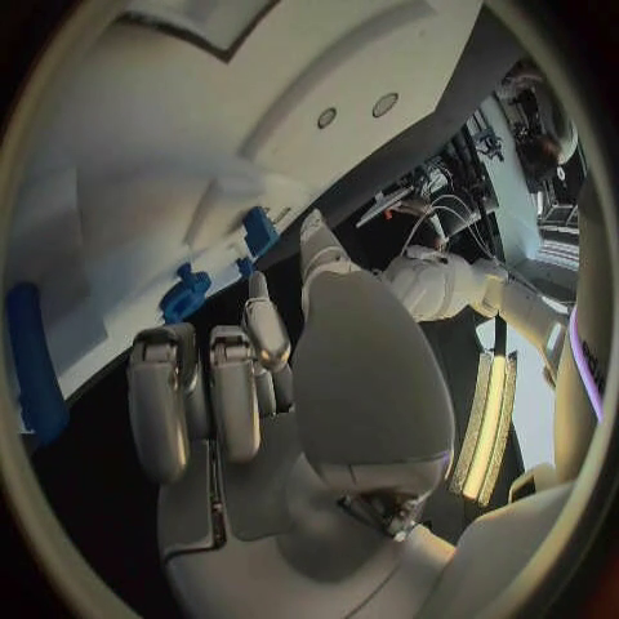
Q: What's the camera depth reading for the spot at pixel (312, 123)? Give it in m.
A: 0.071
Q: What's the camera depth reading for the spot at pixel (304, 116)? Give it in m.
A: 0.064
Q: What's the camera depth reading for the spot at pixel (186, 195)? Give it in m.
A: 0.067
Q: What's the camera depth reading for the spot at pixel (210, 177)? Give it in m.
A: 0.070
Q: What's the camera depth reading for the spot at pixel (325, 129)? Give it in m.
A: 0.081
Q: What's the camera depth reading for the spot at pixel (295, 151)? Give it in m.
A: 0.088
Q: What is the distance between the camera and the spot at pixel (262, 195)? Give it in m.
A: 0.112
